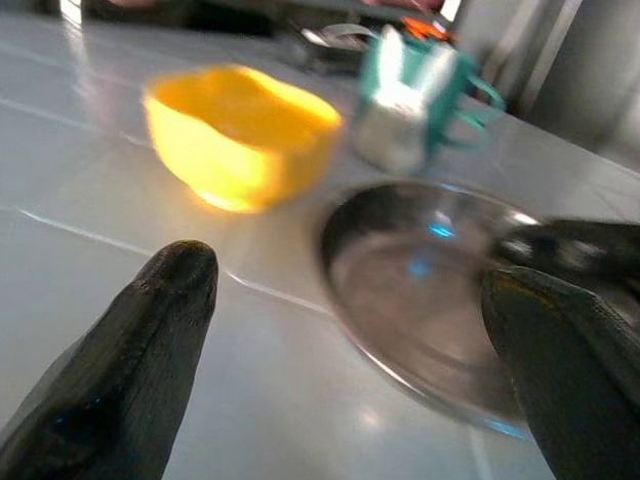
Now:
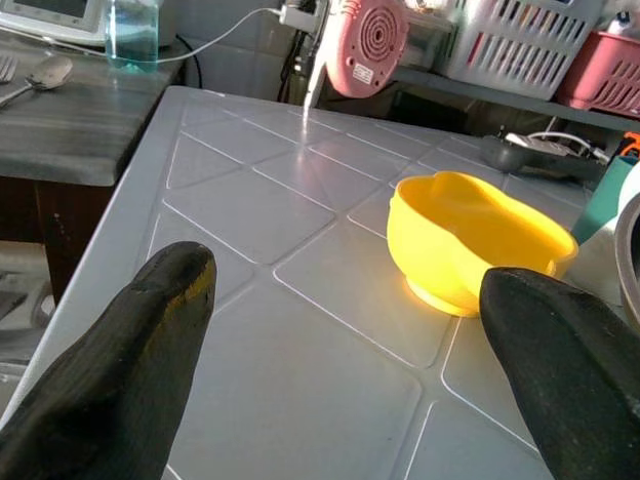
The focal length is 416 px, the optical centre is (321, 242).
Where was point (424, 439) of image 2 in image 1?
hidden
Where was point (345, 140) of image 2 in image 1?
[123, 55]
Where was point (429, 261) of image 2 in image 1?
[198, 160]
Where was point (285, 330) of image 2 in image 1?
[47, 269]
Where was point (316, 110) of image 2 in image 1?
[84, 24]
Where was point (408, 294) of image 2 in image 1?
[200, 204]
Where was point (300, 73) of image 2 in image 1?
out of view
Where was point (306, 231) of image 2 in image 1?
[72, 160]
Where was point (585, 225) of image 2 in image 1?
[361, 104]
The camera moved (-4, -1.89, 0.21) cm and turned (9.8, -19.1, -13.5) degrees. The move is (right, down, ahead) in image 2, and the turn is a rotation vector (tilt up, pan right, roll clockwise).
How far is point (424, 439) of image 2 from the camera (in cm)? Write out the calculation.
Same point in image 1: hidden, so can't triangulate
Depth by eye ≈ 16.4 cm
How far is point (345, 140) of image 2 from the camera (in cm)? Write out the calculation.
Same point in image 1: (123, 55)
Lens distortion: small
Without the rotation = (123, 55) rotated by (-9.8, 19.1, 13.5) degrees = (314, 126)
Shift in x = 314 - 345 = -31 px
Pixels from centre = 314 - 321 = -7 px
Depth = (focal length * move right - pixels from centre * move ahead) / shift = (416 * (-4) - (-7) * 0.21) / (-31) = (-1664 - (-1.47)) / (-31) = -1662.53 / (-31) = 53.6 cm
